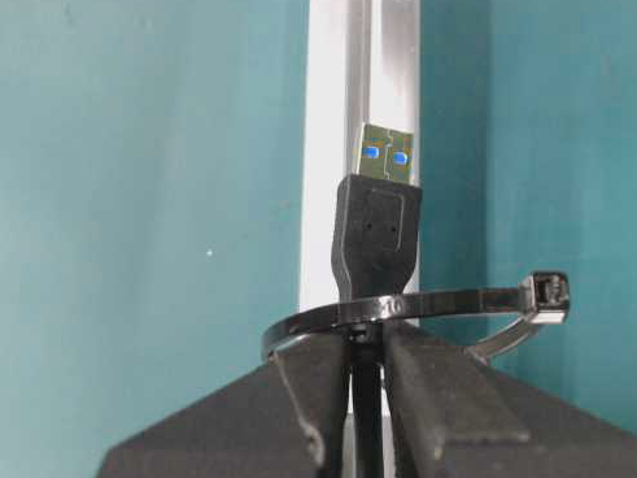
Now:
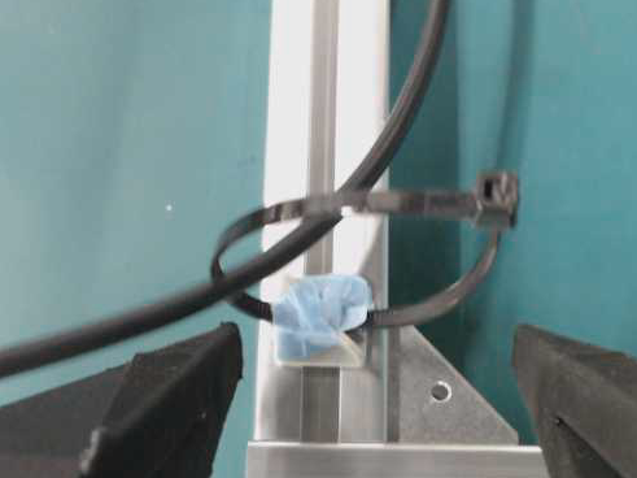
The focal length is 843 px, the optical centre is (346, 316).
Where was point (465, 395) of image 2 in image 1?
hidden
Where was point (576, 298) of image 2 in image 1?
[599, 328]
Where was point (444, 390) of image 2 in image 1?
hidden
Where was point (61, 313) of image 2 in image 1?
[107, 344]
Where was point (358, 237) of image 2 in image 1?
hidden
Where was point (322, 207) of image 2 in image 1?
moved
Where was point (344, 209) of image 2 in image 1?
moved
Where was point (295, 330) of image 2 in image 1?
hidden
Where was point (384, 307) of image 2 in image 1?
moved
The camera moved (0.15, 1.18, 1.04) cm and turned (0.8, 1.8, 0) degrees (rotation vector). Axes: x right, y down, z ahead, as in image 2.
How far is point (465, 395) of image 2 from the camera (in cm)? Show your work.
Same point in image 1: hidden, so can't triangulate
Depth by eye ≈ 19.6 cm
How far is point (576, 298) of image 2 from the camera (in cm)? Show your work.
Same point in image 1: (599, 328)
Lens distortion: small
With the camera's turn undone = (599, 328) rotated by (-0.8, -1.8, 0) degrees = (570, 340)
Disparity in y = 340 - 298 = 42 px
Pixels from centre = 340 - 316 = 24 px
Depth = (focal length · move down - pixels from centre · move ahead) / disparity = (843 · 1.18 - 24 · 1.04) / 42 = (994.74 - 24.96) / 42 = 969.78 / 42 = 23.1 cm
